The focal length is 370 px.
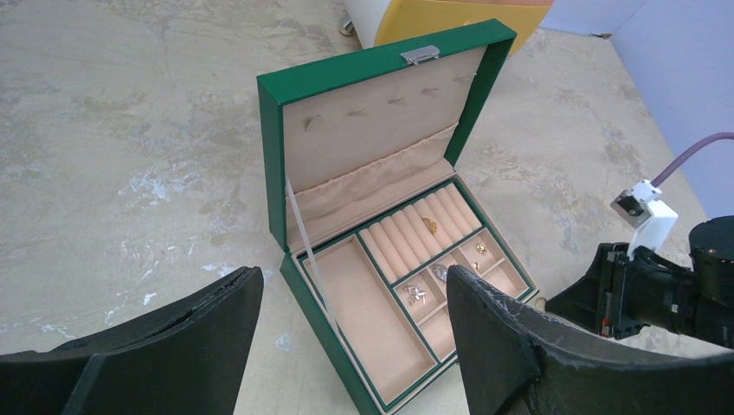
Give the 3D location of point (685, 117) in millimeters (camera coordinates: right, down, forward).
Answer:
(608, -182, 713)

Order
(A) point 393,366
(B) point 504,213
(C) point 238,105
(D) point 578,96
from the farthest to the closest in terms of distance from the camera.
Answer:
(D) point 578,96, (B) point 504,213, (C) point 238,105, (A) point 393,366

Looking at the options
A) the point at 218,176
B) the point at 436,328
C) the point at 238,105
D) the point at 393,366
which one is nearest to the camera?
the point at 393,366

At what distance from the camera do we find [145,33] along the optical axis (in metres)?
0.462

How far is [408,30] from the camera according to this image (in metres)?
0.404

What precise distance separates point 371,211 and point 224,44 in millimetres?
314

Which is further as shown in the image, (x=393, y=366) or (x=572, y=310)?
(x=572, y=310)

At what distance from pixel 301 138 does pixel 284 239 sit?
3.93 inches

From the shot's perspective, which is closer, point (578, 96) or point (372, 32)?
point (372, 32)

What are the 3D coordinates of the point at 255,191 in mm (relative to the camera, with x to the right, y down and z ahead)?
(-132, -22, 421)

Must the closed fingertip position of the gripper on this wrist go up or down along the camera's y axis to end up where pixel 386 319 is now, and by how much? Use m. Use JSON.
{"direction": "down", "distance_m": 0.082}

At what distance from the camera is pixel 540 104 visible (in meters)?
0.650

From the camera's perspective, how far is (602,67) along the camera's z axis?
0.763 metres

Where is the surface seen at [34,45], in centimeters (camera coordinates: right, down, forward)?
(-37.7, -18.5, 41.1)

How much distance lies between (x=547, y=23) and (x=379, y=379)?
2.578 ft

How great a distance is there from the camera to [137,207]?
0.375m

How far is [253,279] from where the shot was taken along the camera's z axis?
0.134 metres

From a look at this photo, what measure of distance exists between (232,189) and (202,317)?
1.126 feet

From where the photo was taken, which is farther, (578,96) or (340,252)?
(578,96)

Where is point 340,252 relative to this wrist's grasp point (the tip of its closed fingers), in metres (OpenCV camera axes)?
(-0.025, 0.018, 0.230)

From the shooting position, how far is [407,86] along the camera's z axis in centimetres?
30.5

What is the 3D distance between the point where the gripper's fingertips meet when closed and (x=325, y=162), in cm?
17.8

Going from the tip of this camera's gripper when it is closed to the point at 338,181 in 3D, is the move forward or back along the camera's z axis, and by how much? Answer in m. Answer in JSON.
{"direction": "forward", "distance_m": 0.187}

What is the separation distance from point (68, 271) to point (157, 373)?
1.148ft

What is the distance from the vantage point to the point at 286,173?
0.948ft

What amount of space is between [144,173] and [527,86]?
2.006ft

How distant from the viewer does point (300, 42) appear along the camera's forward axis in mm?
536
